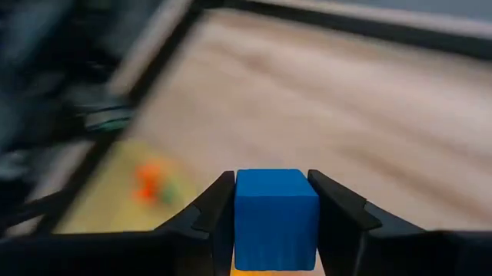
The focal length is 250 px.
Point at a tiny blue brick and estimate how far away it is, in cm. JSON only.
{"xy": [277, 200], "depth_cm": 8.0}
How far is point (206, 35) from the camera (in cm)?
48.5
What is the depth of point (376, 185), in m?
0.25
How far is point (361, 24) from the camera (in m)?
0.31
